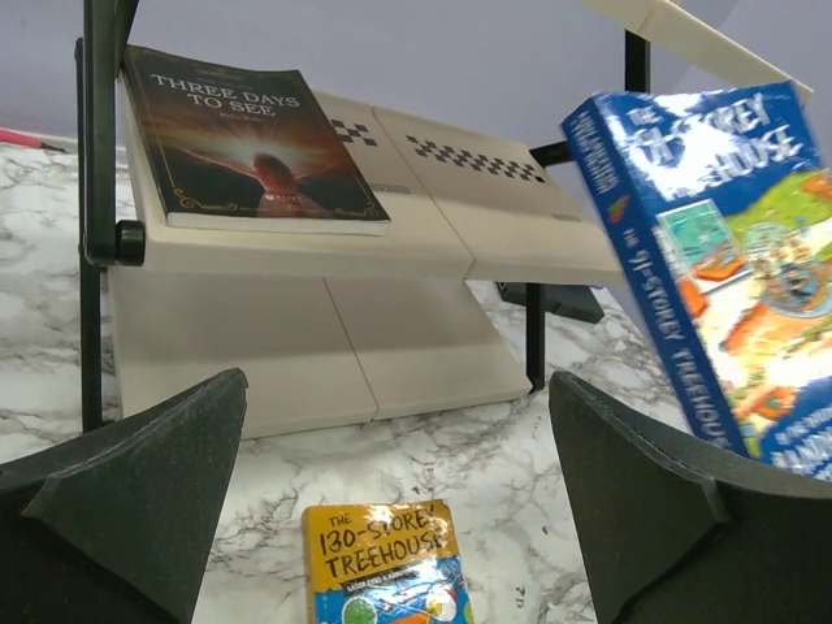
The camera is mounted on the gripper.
> How much do the fingers need to go left or right to get in line with the yellow book at (382, 562) (mm)?
24 mm to the left
> Tell me the along-axis distance from the gripper's tips to the yellow book at (382, 562). Measure in mm.
approx. 34 mm
